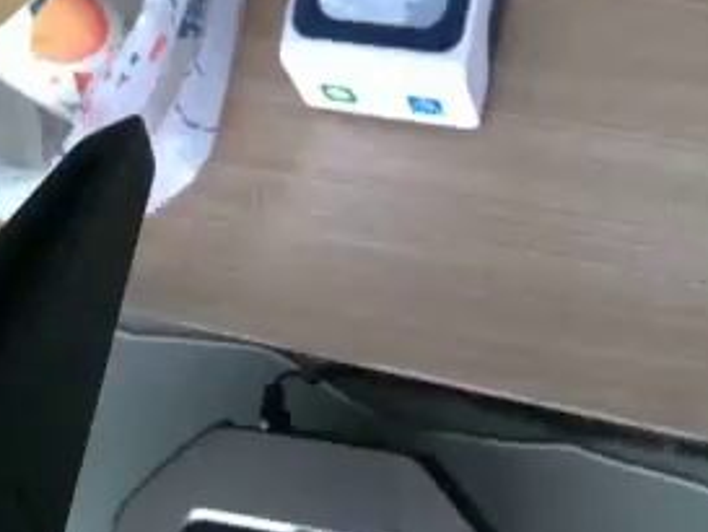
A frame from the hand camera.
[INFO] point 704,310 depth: 37.2 centimeters
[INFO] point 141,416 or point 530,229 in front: point 530,229
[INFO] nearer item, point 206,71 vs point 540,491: point 206,71
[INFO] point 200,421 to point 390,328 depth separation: 74.4 centimeters
